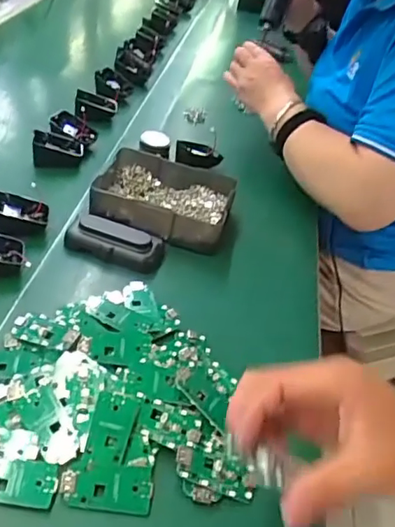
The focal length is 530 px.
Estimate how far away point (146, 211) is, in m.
0.622
